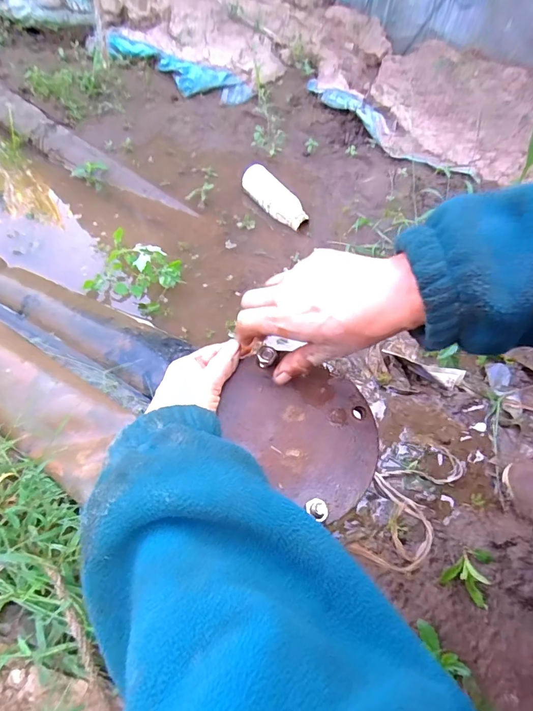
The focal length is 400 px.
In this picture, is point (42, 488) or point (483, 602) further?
point (42, 488)

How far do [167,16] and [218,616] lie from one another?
171.1 cm

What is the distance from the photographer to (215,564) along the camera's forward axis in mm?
196

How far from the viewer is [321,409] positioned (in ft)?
1.110

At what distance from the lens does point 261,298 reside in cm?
30.9

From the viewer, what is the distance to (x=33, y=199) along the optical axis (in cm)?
92.4

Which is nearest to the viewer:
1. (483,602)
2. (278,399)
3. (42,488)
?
(278,399)

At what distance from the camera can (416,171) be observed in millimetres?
1041

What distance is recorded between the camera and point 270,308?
0.970 feet

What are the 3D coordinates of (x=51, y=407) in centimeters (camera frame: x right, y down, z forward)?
(-32.2, 7.7, 60.3)

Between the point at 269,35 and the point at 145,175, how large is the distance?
755 mm

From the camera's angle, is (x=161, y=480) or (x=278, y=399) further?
(x=278, y=399)

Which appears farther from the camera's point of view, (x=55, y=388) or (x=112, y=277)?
(x=112, y=277)

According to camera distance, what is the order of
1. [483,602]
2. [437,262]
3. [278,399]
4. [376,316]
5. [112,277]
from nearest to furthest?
[437,262], [376,316], [278,399], [483,602], [112,277]

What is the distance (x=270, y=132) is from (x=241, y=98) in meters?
0.271

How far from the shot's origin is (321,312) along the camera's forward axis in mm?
280

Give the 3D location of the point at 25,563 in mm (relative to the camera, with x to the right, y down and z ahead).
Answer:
(-249, 215, 416)

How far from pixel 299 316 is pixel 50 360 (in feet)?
1.845

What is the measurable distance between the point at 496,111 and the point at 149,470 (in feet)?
4.840

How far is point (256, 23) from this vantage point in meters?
1.337

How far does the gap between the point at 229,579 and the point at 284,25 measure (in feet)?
5.538

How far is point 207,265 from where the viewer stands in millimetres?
851

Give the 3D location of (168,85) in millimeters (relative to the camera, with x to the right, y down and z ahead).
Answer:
(-300, -823, 1230)
